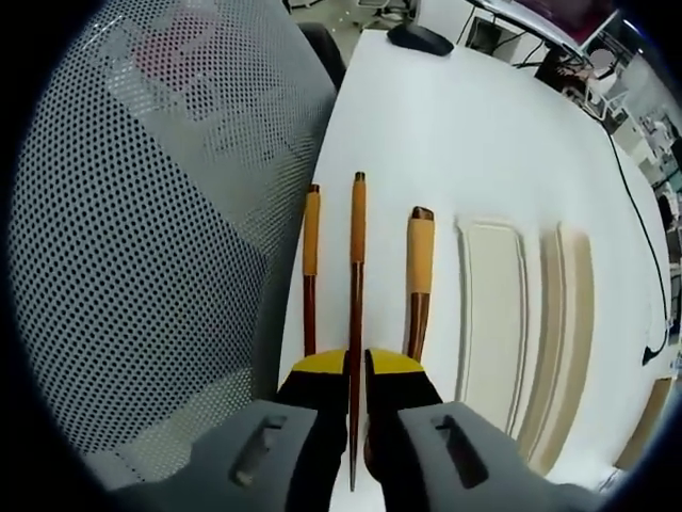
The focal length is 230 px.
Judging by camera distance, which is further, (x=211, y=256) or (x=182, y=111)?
(x=211, y=256)

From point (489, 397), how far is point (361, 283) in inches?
4.83

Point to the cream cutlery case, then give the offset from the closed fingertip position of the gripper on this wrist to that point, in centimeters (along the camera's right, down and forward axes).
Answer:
(490, 320), offset (8.0, -0.9, -0.4)

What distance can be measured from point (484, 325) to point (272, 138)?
0.189 metres

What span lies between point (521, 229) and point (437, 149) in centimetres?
9.4

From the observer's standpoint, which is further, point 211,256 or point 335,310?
point 335,310

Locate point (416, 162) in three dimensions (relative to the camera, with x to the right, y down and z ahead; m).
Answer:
(0.049, -0.066, 0.157)

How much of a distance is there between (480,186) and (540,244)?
73 mm

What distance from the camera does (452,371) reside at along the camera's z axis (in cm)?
11.6

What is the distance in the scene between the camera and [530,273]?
13.1 cm

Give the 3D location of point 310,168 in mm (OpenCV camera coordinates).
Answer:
(-33, -65, 170)

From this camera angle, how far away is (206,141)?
3.49 inches

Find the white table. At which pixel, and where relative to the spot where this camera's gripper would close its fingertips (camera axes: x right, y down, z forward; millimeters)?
[480, 140], offset (107, -157, 38)

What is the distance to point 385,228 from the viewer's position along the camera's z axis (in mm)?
143

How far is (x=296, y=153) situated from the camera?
157 millimetres

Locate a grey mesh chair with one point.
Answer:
(149, 236)

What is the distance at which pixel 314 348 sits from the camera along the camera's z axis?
123mm

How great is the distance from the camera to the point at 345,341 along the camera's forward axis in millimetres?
124

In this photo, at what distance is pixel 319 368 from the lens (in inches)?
3.52

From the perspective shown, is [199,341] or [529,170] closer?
[199,341]
